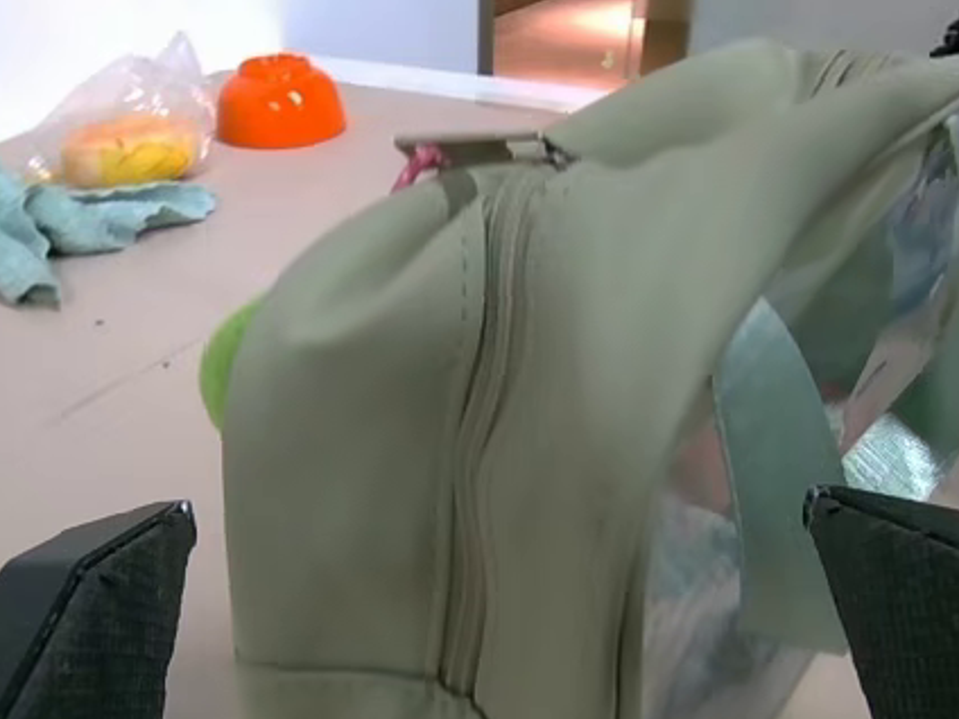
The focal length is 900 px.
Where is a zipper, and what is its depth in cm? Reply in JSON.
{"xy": [505, 306], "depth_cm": 13.3}
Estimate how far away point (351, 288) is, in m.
0.144
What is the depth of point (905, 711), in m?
0.084
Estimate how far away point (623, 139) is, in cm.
16.5
